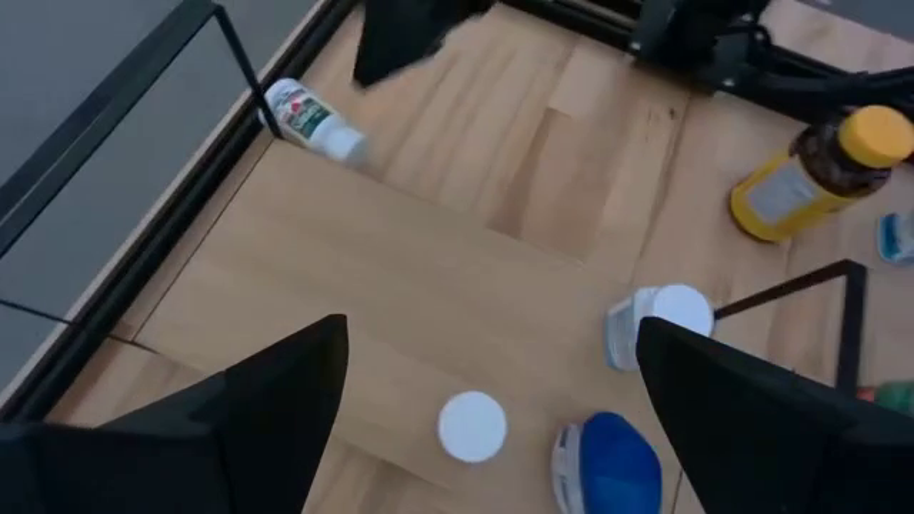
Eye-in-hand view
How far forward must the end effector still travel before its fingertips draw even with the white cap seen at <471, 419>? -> About 11.7 cm
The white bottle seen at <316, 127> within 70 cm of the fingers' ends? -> Yes
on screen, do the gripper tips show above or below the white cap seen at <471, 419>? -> Above
